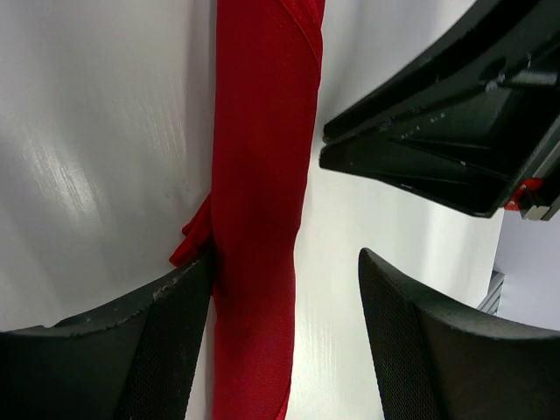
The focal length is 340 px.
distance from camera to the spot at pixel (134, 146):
4.6 inches
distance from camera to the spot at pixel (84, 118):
4.1 inches
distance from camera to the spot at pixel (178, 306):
4.0 inches
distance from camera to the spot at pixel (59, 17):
3.7 inches
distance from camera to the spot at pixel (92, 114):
4.1 inches
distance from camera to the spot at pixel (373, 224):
9.4 inches
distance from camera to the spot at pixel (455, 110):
5.0 inches
